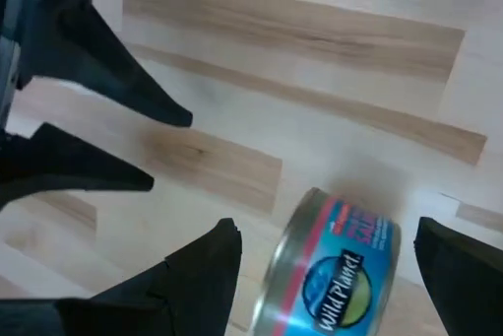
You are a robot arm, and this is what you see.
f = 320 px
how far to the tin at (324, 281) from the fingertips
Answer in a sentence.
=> The tin at (324, 281) sits 0.018 m from the gripper's fingertips.
